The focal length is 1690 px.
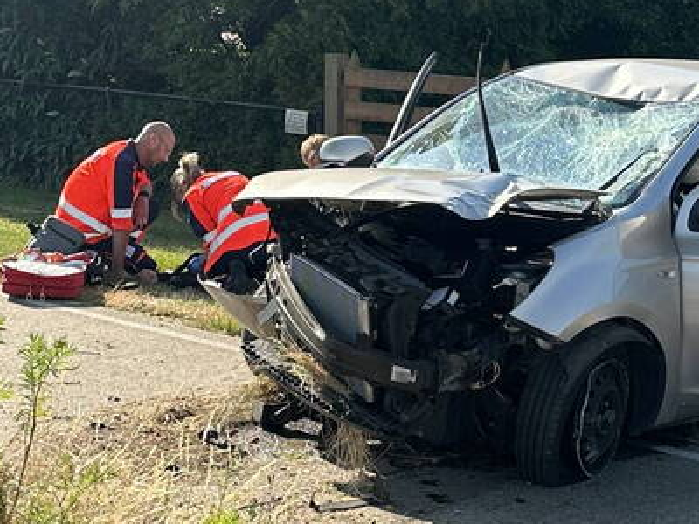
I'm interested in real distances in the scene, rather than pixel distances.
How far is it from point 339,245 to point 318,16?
335 inches

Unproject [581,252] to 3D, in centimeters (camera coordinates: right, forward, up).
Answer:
(92, 671, 4)

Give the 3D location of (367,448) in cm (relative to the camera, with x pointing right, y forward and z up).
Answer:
(8, 719, -79)

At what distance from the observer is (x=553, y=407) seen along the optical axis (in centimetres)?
666

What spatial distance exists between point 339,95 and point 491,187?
735 centimetres

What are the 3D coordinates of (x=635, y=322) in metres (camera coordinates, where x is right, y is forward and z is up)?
(1.16, 6.86, -0.24)

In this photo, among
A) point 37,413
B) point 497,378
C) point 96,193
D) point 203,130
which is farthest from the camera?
point 203,130

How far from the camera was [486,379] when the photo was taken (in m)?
6.54

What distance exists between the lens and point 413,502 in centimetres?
665

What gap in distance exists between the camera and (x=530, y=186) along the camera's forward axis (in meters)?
6.71

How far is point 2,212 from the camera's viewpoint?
15387 mm

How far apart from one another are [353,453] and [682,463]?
1.44m

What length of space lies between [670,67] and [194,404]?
9.06 ft

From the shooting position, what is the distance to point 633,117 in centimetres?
767

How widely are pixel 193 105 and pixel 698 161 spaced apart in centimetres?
968

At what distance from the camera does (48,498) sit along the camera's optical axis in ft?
16.6

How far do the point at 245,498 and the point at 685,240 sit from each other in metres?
2.12

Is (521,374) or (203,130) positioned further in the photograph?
(203,130)

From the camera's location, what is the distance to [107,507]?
526cm

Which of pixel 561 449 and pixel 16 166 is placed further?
pixel 16 166

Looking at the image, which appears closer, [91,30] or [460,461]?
[460,461]

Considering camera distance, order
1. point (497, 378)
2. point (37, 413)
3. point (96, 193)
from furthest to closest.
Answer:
point (96, 193), point (497, 378), point (37, 413)

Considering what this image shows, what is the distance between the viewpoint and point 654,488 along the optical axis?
6.94m
